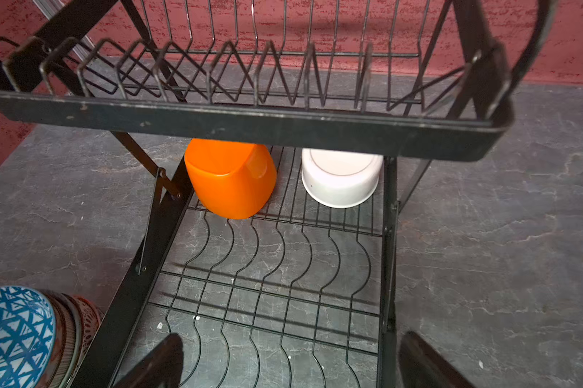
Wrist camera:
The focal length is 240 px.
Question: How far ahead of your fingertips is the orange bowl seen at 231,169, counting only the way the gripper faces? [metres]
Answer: 0.206

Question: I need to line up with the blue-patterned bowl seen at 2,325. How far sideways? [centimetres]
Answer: left 24.9

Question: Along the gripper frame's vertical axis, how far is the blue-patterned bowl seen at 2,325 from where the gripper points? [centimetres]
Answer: down 8.9

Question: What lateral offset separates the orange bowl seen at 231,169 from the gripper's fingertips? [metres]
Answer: left 0.068

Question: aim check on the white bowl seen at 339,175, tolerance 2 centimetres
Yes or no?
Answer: no

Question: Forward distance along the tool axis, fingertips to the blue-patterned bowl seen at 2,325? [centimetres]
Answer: 8.2

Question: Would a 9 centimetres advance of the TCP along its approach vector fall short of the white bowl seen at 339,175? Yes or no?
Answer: yes

